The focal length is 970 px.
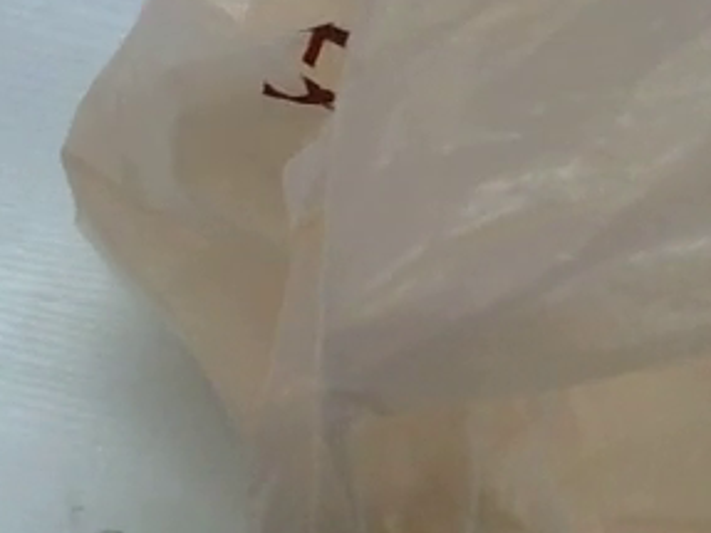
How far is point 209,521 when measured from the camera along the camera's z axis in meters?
0.283

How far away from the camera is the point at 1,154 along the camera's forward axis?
0.295m

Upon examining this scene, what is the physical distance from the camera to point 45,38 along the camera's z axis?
0.306 m

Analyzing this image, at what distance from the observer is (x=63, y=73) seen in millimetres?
305

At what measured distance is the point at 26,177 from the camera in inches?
11.64

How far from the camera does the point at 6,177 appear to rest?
0.294m

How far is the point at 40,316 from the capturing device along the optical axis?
0.287 m

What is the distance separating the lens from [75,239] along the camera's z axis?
29.4 cm

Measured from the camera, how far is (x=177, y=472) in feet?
0.934
